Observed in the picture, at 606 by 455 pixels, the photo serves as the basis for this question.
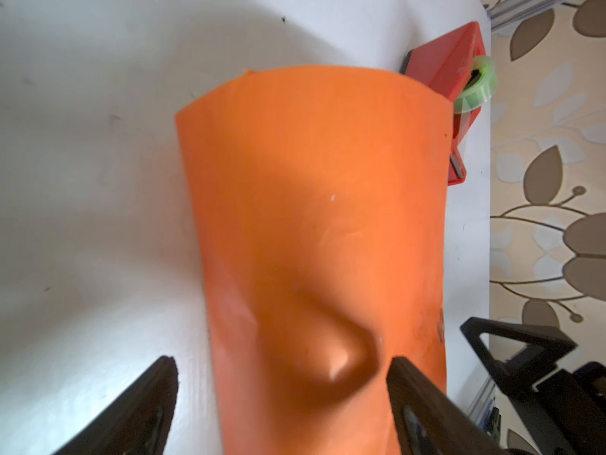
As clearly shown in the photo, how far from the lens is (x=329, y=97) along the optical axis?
8.3cm

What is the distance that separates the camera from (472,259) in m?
0.495

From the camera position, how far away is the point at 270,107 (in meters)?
0.080

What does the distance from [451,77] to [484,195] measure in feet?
1.259

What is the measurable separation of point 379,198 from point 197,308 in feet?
0.361

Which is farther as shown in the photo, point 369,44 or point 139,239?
point 369,44

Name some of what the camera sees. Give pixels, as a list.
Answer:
- paper (314,216)

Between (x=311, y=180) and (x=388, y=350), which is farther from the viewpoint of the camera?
(x=388, y=350)

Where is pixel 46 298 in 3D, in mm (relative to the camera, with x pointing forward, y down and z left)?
(95, 27, 104)

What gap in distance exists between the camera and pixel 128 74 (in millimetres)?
112

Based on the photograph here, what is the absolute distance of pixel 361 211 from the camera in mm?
95

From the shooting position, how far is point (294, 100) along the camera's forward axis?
80 mm

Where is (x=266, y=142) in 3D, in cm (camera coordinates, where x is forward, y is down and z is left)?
(8.2, -2.6, 1.2)

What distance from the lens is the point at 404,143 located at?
100mm

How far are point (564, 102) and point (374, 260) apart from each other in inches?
27.45

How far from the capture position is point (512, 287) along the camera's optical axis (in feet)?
1.995

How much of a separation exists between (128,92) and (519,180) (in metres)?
0.730

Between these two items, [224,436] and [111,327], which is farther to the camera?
[224,436]
